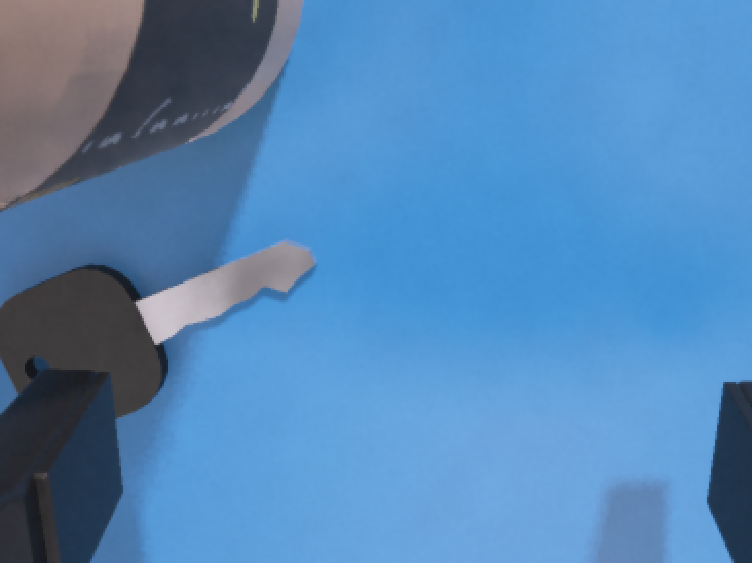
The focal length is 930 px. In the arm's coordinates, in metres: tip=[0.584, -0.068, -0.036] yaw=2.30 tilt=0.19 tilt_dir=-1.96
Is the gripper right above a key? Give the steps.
Key: at (128, 323)
Going straight down, the gripper lands at: (433, 347)
Gap right in the picture ≈ -0.046 m
Gap up in the picture ≈ 0.003 m
Picture right, in the arm's axes = (cos(yaw), sin(yaw)) = (cos(2.30), sin(2.30)) = (-0.666, 0.746)
Picture up, in the arm's axes = (-sin(yaw), cos(yaw)) = (-0.746, -0.666)
Move = gap right × picture right + gap up × picture up = -0.046 × (-0.666, 0.746) + 0.003 × (-0.746, -0.666) = (0.028, -0.036) m
Goal = tip + move = (0.584, -0.068) + (0.028, -0.036) = (0.612, -0.104) m
Distance to move = √(0.028² + (-0.036)²) = 0.046 m
Lined up (within 0.02 m)? 0.046 ≥ 0.02, so no
